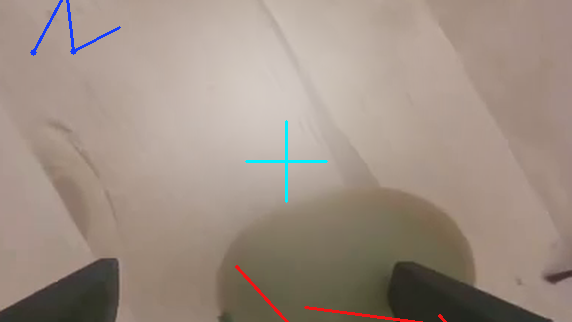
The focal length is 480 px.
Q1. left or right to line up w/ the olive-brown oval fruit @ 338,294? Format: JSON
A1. {"value": "right"}

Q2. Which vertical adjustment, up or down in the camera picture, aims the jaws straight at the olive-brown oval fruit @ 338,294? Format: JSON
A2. {"value": "down"}

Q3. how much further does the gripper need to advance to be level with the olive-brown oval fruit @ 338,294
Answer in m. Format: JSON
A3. {"value_m": 0.015}

